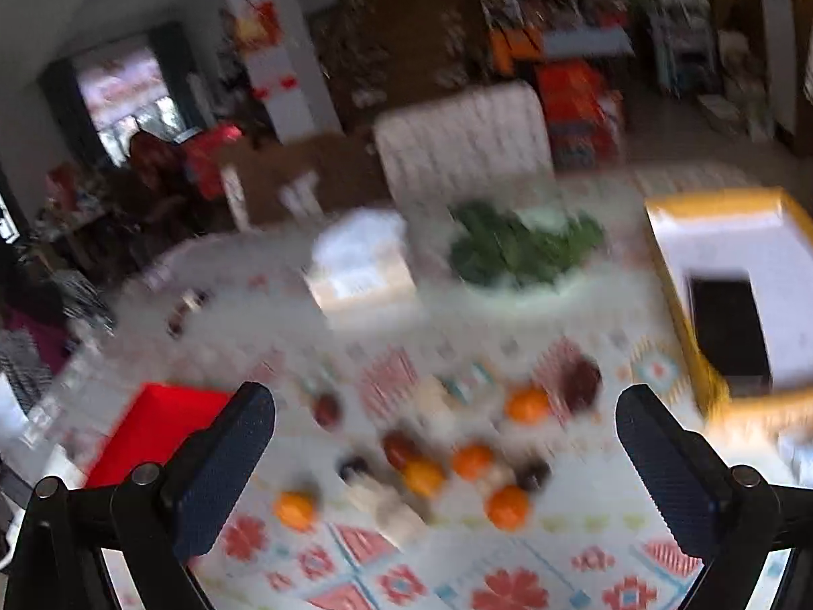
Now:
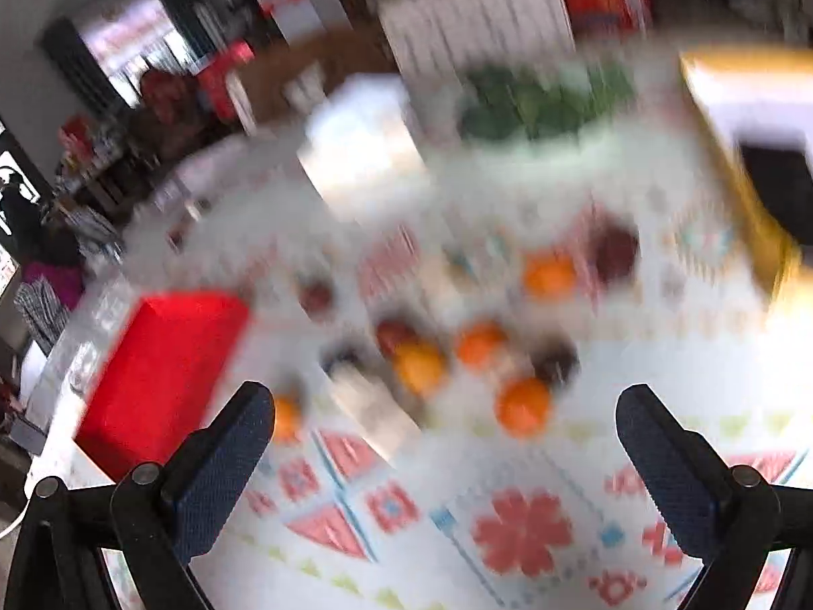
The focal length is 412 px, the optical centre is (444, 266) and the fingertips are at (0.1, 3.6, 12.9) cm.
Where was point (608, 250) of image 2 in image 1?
[575, 382]
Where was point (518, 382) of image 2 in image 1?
[503, 489]
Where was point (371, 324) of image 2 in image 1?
[377, 437]
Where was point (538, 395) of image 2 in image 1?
[519, 498]
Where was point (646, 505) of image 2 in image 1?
[605, 576]
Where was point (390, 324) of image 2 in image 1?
[393, 437]
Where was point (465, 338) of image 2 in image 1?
[458, 453]
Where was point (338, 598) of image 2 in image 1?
out of view
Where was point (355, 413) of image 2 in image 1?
[368, 509]
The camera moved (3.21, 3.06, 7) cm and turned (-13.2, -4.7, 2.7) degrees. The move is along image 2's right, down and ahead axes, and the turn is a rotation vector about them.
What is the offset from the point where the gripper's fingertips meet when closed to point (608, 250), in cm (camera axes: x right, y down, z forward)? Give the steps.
In image 1: (575, 382)
Lens distortion: too large to triangulate
Estimated depth ≈ 26.5 cm
Right of the camera ≈ 11.1 cm
Down from the camera ≈ -1.1 cm
Offset = (right, down, depth) - fingertips = (11.1, -1.1, 26.5) - (0.1, 3.6, 12.9) = (11.0, -4.7, 13.6) cm
If I closed now, would that point be between the fingertips? no
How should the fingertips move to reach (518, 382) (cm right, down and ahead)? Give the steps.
In image 1: (503, 489)
Lens distortion: too large to triangulate
Estimated depth ≈ 22.5 cm
Right of the camera ≈ 4.2 cm
Down from the camera ≈ 6.6 cm
Offset = (right, down, depth) - fingertips = (4.2, 6.6, 22.5) - (0.1, 3.6, 12.9) = (4.1, 3.0, 9.6) cm
If I closed now, would that point be between the fingertips? no
